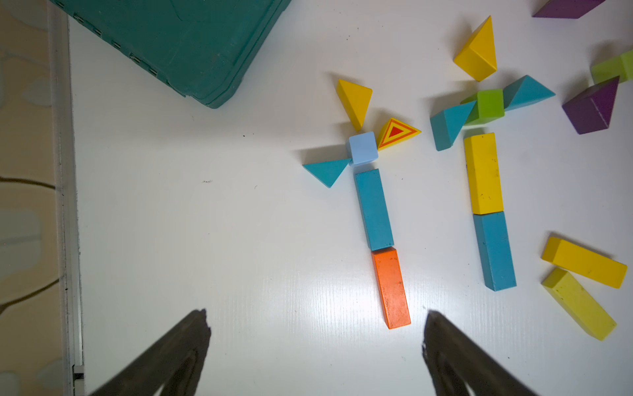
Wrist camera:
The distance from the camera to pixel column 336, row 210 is 28 centimeters.
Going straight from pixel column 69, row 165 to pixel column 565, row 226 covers 64 centimeters.
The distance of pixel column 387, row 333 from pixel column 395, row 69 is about 32 centimeters.
